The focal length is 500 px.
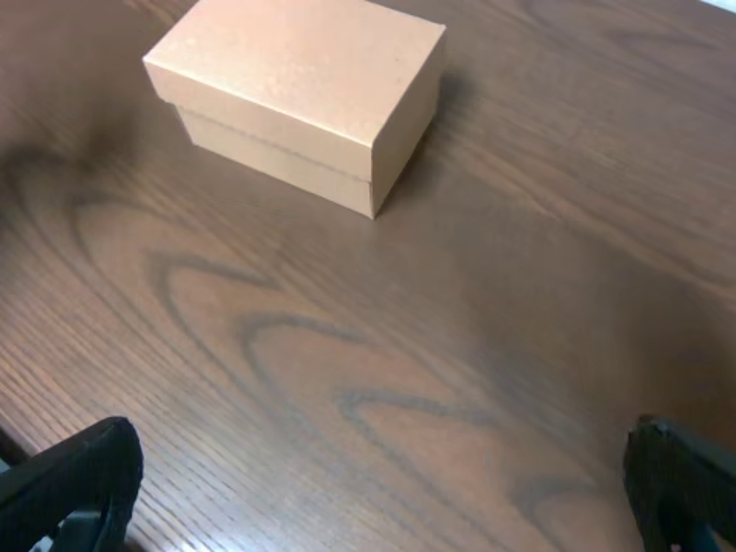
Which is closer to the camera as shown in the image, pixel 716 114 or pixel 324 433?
pixel 324 433

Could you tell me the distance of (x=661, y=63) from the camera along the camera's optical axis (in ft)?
1.620

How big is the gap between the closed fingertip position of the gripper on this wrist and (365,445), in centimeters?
27.2

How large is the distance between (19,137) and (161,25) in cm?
18.7

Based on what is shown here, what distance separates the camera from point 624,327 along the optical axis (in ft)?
1.250

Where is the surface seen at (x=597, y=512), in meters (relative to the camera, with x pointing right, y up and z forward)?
(0.154, -0.159, 0.328)

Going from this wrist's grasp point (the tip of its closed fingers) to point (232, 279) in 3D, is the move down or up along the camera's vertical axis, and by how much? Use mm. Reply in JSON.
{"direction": "up", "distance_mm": 31}

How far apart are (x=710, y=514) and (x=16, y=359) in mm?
455

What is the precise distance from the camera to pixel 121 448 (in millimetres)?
91

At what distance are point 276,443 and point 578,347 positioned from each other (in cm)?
23.6

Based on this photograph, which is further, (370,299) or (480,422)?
(370,299)

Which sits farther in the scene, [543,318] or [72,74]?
[72,74]

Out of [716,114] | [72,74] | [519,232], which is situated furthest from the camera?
[72,74]

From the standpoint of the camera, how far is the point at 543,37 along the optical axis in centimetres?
51.4

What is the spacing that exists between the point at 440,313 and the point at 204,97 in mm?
247

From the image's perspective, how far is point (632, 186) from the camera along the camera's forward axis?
434 mm

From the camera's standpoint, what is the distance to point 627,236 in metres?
0.413

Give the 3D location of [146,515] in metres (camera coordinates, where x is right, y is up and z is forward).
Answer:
(-0.150, -0.163, 0.340)

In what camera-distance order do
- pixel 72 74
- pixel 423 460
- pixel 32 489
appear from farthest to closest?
pixel 72 74 > pixel 423 460 > pixel 32 489

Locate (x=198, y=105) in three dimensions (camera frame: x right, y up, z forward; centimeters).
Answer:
(-13.3, 13.5, 39.4)

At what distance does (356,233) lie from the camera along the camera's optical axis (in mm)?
425

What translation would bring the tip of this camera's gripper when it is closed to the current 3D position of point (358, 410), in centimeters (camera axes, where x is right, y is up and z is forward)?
(-0.9, -6.3, 26.9)

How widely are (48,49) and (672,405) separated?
26.64 inches

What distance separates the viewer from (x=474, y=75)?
49.5 centimetres

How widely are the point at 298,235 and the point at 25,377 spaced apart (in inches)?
9.28

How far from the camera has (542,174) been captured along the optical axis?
17.46 inches

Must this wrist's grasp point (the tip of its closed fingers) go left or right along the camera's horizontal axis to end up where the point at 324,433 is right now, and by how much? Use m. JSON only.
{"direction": "left", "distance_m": 0.033}
